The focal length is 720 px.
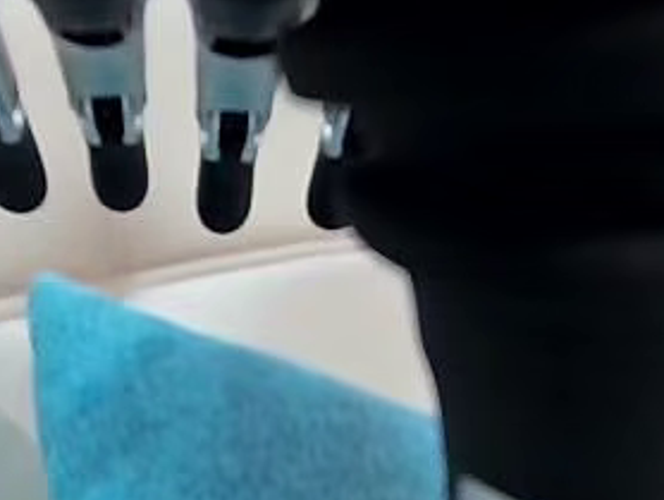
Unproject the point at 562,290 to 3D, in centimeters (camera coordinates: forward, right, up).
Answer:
(5.1, 1.5, -0.3)

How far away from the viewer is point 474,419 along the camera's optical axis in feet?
0.202

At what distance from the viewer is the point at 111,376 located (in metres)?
0.181

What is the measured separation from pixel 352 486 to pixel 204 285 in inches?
5.71

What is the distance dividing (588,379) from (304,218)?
28.5 cm

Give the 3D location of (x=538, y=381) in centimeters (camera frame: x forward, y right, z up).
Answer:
(5.7, 1.5, -1.0)

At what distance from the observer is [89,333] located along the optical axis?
19.3cm

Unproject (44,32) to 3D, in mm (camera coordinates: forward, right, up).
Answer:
(242, -95, 71)

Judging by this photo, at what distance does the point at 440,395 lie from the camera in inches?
2.60

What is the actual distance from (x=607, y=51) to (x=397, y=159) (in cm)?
1.5

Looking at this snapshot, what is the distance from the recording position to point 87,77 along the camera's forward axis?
152mm

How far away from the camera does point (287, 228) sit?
0.324 metres

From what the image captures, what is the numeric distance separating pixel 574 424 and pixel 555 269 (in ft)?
0.043

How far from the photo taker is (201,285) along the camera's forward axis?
272mm

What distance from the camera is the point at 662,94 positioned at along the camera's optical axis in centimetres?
4.8

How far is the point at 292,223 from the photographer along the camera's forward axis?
0.328 m
